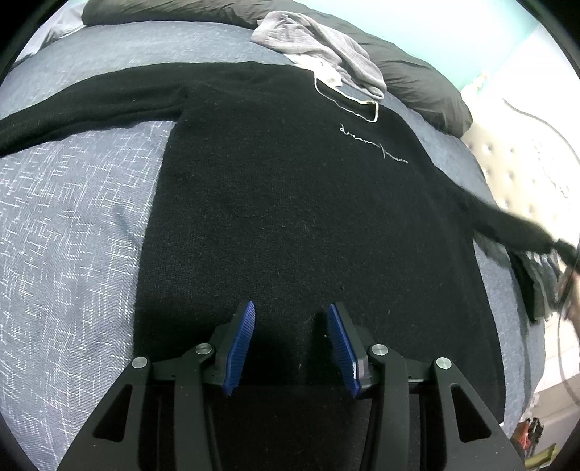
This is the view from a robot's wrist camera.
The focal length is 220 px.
The estimated depth of point (x=167, y=188) from the camera is five inches.
From the lens, point (x=145, y=324) is about three inches away.
Taking point (x=161, y=222) as the reference, point (x=430, y=303) is farther away by three inches.
The estimated depth of point (x=272, y=231) from the camera is five inches.
In this image, the depth of point (x=178, y=135) is roughly five inches.
Point (x=461, y=290) appears at a camera distance of eight inches.
As the crow flies, point (x=178, y=135) to point (x=145, y=324) is five inches.
